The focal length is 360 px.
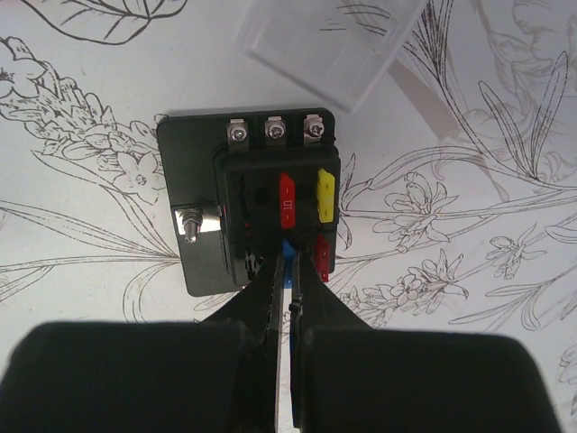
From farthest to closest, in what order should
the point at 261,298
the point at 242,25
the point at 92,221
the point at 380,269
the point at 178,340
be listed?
the point at 380,269 → the point at 92,221 → the point at 242,25 → the point at 261,298 → the point at 178,340

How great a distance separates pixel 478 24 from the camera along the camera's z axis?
0.474 ft

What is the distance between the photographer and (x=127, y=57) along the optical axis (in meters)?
0.123

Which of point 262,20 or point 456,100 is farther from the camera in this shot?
point 456,100

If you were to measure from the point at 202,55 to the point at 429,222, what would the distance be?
0.446 ft

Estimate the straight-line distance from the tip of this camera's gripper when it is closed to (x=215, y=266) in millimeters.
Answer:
34

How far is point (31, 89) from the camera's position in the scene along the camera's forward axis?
12.2 centimetres

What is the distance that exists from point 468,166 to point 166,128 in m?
0.143

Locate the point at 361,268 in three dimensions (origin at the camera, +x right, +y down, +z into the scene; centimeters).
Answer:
(3.8, 2.7, 19.2)

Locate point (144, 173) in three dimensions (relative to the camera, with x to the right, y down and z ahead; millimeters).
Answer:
(-60, -18, 144)

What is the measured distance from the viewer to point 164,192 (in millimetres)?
149

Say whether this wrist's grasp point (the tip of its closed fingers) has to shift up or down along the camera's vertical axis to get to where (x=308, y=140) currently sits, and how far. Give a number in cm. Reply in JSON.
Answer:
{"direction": "up", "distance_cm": 5.0}

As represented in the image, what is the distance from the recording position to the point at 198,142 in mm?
138

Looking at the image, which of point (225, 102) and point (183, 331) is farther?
point (225, 102)

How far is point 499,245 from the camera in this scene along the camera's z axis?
20.7 cm

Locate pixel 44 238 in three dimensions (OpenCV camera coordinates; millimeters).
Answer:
(-104, 8, 147)

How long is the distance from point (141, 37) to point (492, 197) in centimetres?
18.1

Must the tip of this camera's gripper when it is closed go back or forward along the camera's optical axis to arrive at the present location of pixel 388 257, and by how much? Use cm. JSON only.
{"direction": "forward", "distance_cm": 4.4}

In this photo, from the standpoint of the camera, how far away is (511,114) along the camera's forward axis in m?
0.167

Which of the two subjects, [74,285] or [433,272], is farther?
[433,272]

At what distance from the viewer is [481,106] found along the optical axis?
6.38 inches

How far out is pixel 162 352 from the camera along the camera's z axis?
0.033 meters

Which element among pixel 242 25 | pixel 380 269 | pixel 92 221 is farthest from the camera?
pixel 380 269

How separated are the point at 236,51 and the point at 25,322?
0.155 m

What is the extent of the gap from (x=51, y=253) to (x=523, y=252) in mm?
253

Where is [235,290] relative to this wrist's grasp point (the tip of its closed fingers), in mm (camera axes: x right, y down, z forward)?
(-22, 17, 26)

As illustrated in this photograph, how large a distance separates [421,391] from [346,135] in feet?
0.442
